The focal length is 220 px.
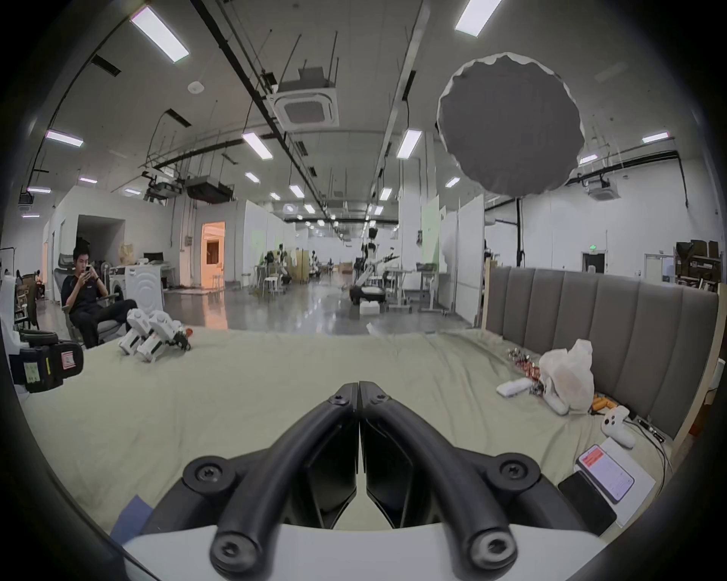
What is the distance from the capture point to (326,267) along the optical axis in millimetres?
7091

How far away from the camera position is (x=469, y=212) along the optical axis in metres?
2.742

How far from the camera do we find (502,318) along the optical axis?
911 mm

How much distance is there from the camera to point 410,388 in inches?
22.19

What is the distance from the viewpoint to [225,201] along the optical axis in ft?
19.339

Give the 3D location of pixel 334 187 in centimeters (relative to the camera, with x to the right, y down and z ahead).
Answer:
(-114.3, -398.7, 758.4)

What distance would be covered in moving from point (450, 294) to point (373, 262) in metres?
1.551

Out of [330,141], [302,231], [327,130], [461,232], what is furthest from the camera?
[302,231]

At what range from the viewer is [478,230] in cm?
249.3

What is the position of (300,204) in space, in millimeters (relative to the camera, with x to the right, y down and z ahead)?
(-2339, -3213, 7350)

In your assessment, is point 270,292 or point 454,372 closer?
point 454,372

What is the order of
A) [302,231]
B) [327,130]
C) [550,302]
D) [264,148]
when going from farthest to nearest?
1. [302,231]
2. [327,130]
3. [264,148]
4. [550,302]

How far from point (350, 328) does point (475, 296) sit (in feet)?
5.627

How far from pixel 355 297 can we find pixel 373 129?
4865 mm

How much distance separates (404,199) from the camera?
574.8 centimetres

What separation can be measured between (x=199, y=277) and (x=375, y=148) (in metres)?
7.104

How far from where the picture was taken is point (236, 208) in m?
5.963

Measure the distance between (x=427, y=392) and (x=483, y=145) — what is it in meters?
1.203

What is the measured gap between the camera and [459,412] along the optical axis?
436mm

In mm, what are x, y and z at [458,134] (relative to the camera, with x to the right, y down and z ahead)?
(509, -840, 885)

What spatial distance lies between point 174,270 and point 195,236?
55.77 inches

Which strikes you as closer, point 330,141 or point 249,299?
point 249,299

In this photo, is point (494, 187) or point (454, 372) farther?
point (494, 187)
